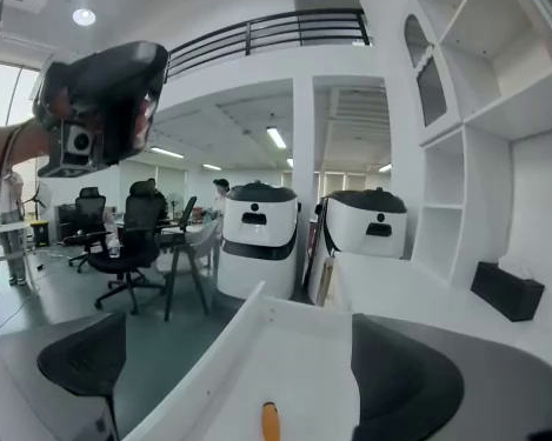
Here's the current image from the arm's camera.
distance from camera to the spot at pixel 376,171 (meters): 5.20
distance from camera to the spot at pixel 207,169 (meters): 5.01
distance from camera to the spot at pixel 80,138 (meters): 0.10
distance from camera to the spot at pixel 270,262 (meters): 1.19
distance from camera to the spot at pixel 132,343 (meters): 0.78
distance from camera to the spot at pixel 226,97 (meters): 2.03
